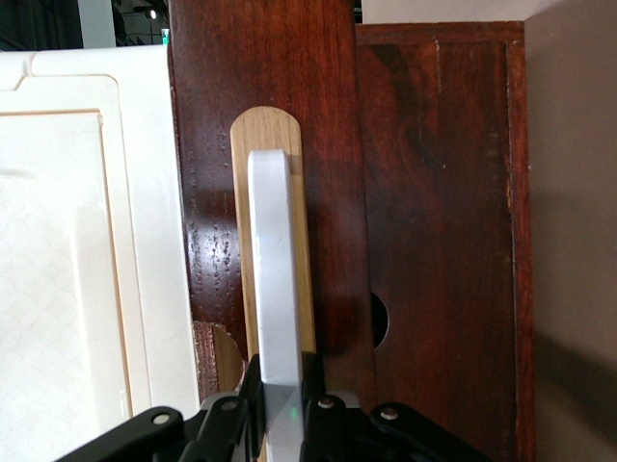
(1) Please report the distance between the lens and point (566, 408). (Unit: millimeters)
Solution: About 205 mm.
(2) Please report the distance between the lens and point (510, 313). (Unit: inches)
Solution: About 8.9 in.
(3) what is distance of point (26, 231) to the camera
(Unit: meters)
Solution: About 0.210 m.
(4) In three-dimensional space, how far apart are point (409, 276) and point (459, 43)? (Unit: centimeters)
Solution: About 13.5 cm.
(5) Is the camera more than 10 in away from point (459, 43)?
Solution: No.
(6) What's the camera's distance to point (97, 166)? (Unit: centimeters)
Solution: About 20.8 cm.
